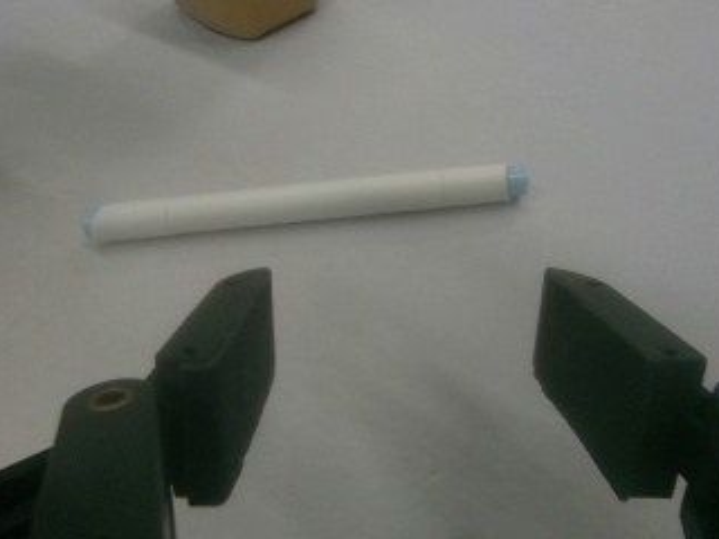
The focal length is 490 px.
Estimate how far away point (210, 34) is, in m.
0.249
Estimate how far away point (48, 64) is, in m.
0.240
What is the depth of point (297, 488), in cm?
11.7
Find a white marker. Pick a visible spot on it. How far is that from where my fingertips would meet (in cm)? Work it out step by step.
Where the fingertips would meet: at (401, 298), depth ~ 11.2 cm
White marker: at (488, 185), depth ~ 16.5 cm
Forward = object depth - fingertip depth = 16.5 - 11.2 = 5.3 cm
Right of the fingertips ~ 3.4 cm
Down from the fingertips ~ -3.5 cm
Straight-line distance = sqrt(forward**2 + right**2 + down**2) = sqrt(5.3**2 + 3.4**2 + (-3.5)**2) = 7.2 cm
